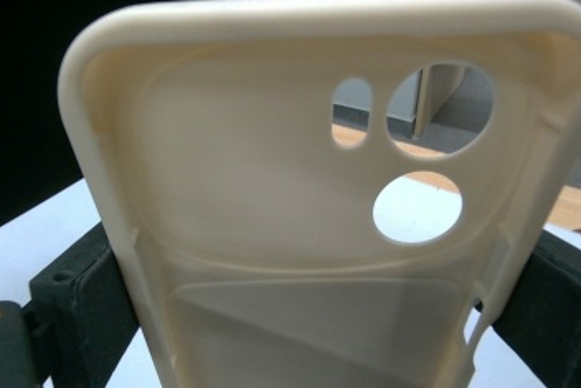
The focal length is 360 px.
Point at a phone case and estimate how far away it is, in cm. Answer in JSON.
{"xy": [324, 215], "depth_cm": 7.2}
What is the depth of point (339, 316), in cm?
8.5
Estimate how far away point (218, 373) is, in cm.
9.6
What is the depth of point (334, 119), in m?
1.758
